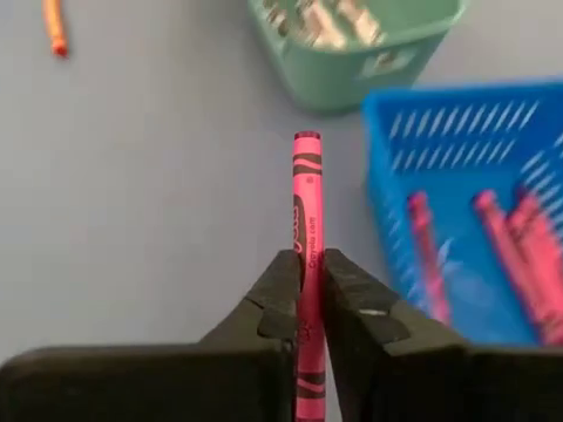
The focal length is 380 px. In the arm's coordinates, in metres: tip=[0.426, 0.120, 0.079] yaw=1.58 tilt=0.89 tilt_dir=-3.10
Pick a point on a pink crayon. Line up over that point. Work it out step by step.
Pink crayon: pixel (307, 144)
Going straight down, the gripper lands at: (303, 336)
Error right in the image ~ 0.000 m
Error up in the image ~ 0.030 m
Image right, in the arm's axes = (cos(yaw), sin(yaw)) = (cos(1.58), sin(1.58)) = (-0.009, 1.000)
Image up, in the arm's axes = (-sin(yaw), cos(yaw)) = (-1.000, -0.009)
Move = error right * image right + error up * image up = 0.000 * (-0.009, 1.000) + 0.030 * (-1.000, -0.009) = (-0.030, 0.000) m
Target = tip + move = (0.426, 0.120) + (-0.030, 0.000) = (0.396, 0.120) m
Distance to move = sqrt((-0.030)**2 + 0.000**2) = 0.030 m
Lined up already (within 0.02 m)? 0.030 >= 0.02, so no
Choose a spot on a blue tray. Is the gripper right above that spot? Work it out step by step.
Blue tray: pixel (461, 141)
Going straight down, the gripper lands at: (303, 336)
Error right in the image ~ 0.087 m
Error up in the image ~ 0.094 m
Image right, in the arm's axes = (cos(yaw), sin(yaw)) = (cos(1.58), sin(1.58)) = (-0.009, 1.000)
Image up, in the arm's axes = (-sin(yaw), cos(yaw)) = (-1.000, -0.009)
Move = error right * image right + error up * image up = 0.087 * (-0.009, 1.000) + 0.094 * (-1.000, -0.009) = (-0.095, 0.086) m
Target = tip + move = (0.426, 0.120) + (-0.095, 0.086) = (0.331, 0.206) m
Distance to move = sqrt((-0.095)**2 + 0.086**2) = 0.128 m
Lined up (within 0.02 m)? 0.128 >= 0.02, so no
